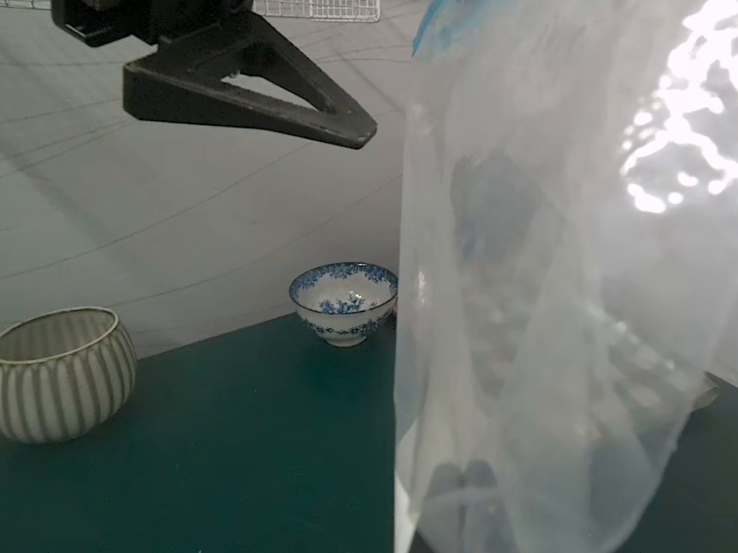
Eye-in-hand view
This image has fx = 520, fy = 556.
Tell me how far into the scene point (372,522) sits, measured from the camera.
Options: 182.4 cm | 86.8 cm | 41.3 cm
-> 41.3 cm
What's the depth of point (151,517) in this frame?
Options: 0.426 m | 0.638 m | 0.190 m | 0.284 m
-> 0.426 m
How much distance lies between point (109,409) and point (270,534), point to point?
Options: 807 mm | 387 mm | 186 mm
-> 186 mm
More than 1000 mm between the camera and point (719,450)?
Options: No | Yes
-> No
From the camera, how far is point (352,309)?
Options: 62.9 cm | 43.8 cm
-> 62.9 cm
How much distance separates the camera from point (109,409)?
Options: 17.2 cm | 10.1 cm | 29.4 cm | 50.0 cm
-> 50.0 cm
